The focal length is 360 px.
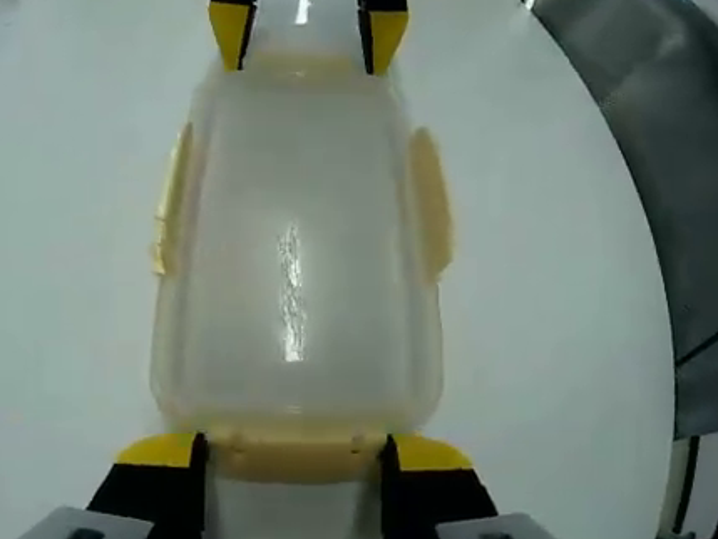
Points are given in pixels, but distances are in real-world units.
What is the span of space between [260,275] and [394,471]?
0.083 meters

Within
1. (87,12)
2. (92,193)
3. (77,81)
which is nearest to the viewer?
(92,193)

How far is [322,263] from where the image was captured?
0.134 m

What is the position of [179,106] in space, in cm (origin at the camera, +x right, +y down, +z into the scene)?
(-9.4, -9.0, 16.0)

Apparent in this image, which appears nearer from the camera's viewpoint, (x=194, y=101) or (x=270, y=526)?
(x=270, y=526)

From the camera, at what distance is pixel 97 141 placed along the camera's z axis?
0.145 metres

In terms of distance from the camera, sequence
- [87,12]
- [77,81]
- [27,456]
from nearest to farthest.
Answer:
[27,456] → [77,81] → [87,12]

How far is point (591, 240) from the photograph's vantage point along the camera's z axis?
18.0 centimetres

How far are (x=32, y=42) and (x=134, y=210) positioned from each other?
27.5 cm

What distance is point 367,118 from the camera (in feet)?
0.539

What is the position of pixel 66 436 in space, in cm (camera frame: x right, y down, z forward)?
(-12.0, 7.2, 9.8)

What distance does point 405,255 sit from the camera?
0.472 feet

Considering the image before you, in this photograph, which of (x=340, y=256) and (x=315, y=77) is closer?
(x=340, y=256)

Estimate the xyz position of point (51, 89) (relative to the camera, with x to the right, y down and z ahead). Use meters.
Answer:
(-0.209, -0.132, 0.153)

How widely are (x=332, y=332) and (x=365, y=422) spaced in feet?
0.116

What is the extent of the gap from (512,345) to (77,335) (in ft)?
0.631

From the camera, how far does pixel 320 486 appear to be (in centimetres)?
11.5

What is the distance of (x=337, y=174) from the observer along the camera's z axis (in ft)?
0.489

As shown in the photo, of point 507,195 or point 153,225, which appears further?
point 507,195

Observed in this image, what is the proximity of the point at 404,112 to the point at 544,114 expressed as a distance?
117mm

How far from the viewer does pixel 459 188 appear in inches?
6.71

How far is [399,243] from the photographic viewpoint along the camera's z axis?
0.474 feet

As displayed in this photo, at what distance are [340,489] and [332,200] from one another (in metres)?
0.115
